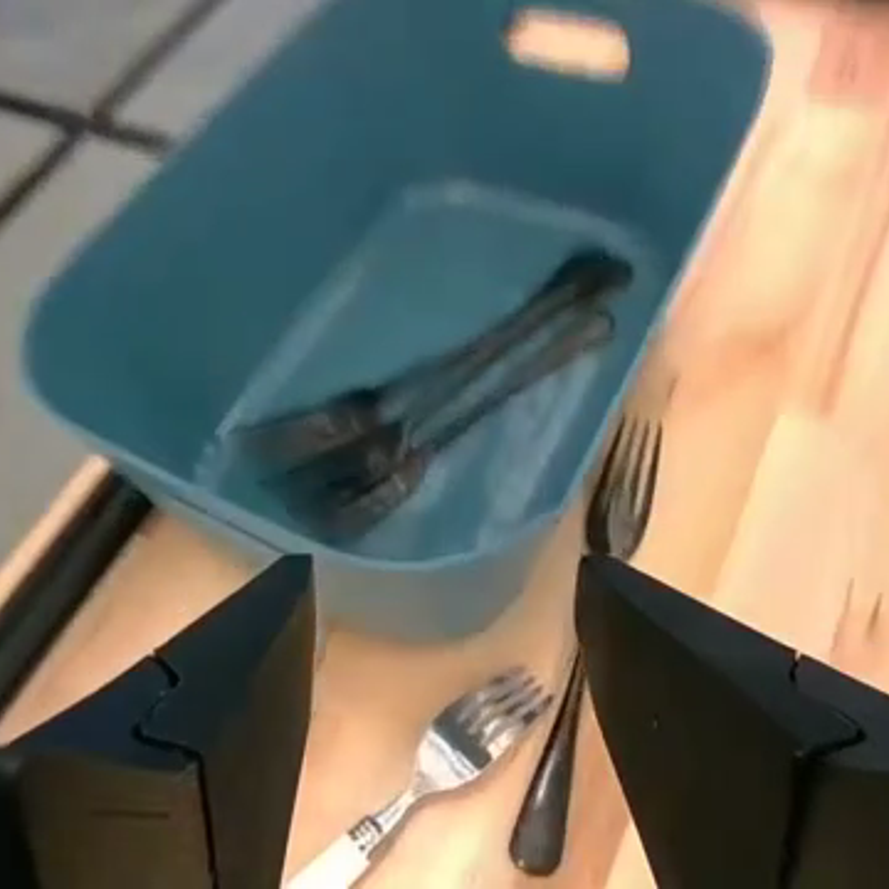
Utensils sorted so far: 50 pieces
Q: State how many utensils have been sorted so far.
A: So far, 50 pieces have been sorted.
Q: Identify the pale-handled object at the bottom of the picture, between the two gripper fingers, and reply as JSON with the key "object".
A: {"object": "fork"}
Q: Which sits nearest the claw tips: the white-handled fork at (x=416, y=788) or the black fork at (x=621, y=512)?
A: The white-handled fork
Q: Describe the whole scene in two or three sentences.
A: A blue plastic bin holding several dark utensils sits on a light wooden surface. Outside it lie a dark fork and a silver fork with a white handle. Two black gripper fingers reach in from the lower left and lower right.
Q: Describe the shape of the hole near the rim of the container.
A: A rounded, elongated slot
